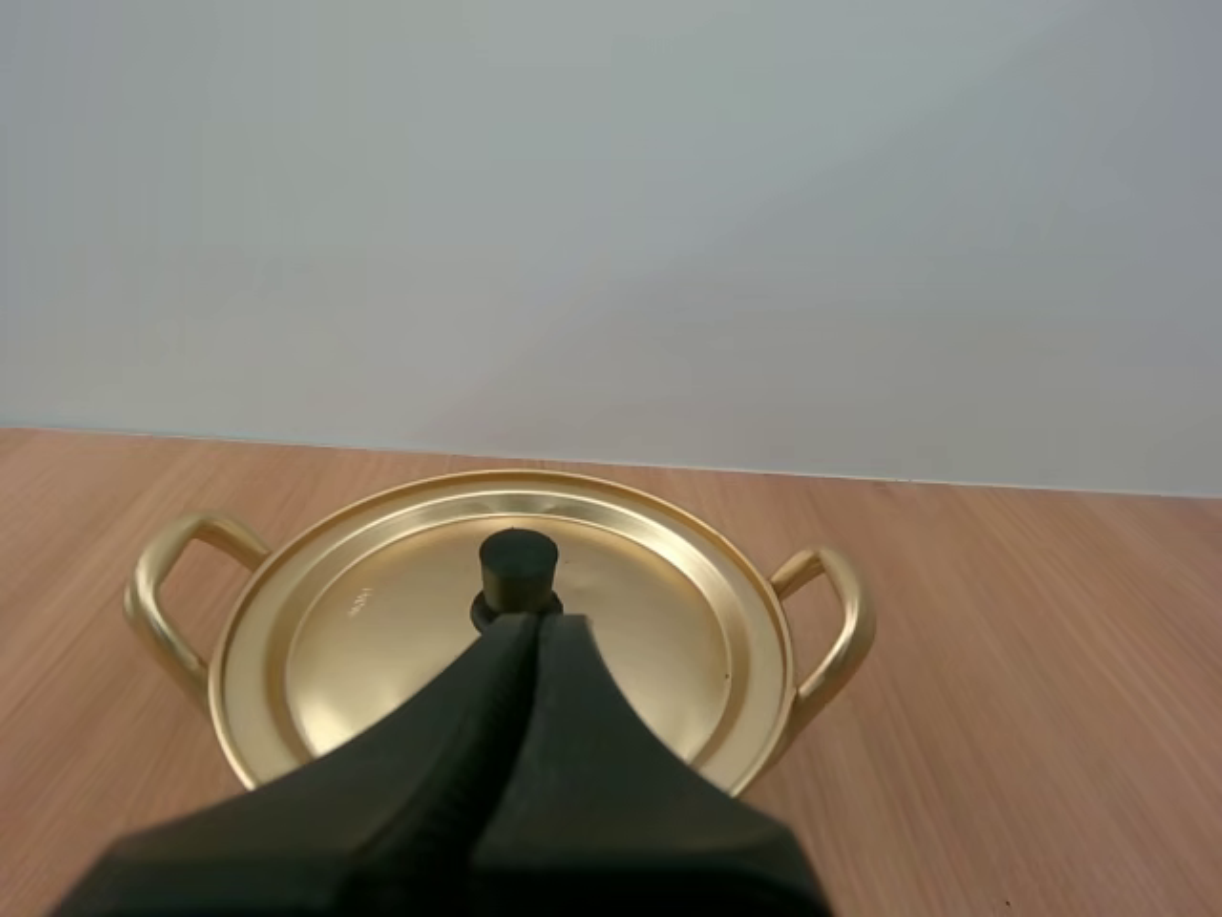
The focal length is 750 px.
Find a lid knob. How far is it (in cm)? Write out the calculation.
Pixel: (518, 562)
Edge pixels: (481, 580), (553, 576)
Size in the image = sqrt((553 - 481)^2 + (580 - 576)^2) = 72 px
True size ≈ 2.0 cm
Depth = focal length * true size / size in the image = 750 * 2.0 / 72 = 20.8 cm
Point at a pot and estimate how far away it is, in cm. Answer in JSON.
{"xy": [856, 635], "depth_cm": 20.8}
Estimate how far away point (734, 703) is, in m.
0.21
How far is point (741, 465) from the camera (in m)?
0.46
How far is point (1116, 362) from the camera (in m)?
0.43
